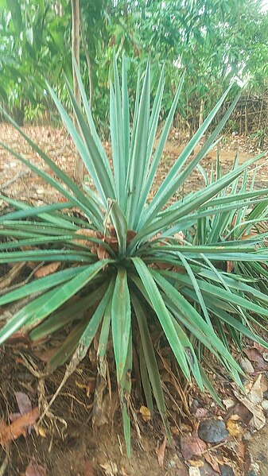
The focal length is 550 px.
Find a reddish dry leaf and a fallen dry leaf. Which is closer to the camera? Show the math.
Reddish dry leaf: pixel (161, 453), depth ≈ 127.2 cm
Fallen dry leaf: pixel (253, 410), depth ≈ 144.1 cm
Comparison: 127.2 < 144.1
Closer to the camera: reddish dry leaf
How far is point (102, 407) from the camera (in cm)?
125.2
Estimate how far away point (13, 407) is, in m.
1.21
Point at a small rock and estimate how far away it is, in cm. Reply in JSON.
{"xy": [212, 431], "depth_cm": 135.2}
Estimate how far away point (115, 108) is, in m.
1.39
